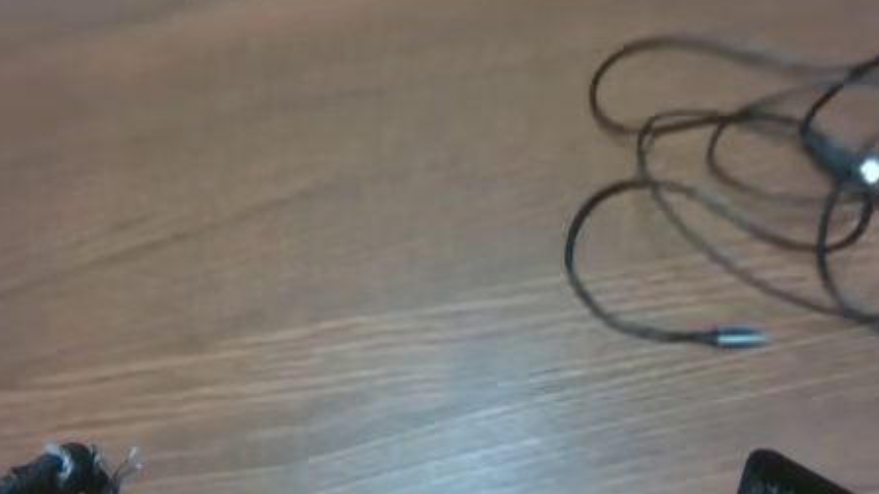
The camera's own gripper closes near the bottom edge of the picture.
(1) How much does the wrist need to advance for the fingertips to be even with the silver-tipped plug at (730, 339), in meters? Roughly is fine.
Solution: Around 0.27 meters.
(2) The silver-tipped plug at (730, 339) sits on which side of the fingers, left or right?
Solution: Right.
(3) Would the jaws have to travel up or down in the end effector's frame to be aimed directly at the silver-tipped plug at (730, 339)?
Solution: Down.
